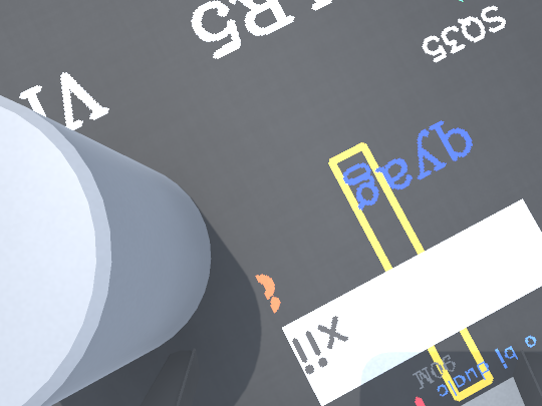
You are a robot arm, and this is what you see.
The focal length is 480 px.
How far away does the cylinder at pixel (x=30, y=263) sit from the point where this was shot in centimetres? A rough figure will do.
7 centimeters.
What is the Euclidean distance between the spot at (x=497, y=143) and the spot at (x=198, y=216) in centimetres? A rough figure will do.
8 centimeters.
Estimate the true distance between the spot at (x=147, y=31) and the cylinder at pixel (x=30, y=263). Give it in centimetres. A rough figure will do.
9 centimeters.
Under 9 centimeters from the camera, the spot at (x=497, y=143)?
No.
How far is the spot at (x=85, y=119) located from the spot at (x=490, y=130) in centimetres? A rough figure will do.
11 centimeters.
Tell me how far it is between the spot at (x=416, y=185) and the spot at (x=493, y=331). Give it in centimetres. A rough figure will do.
4 centimeters.
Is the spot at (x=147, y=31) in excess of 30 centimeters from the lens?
No.
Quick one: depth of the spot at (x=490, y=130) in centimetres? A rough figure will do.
13 centimeters.
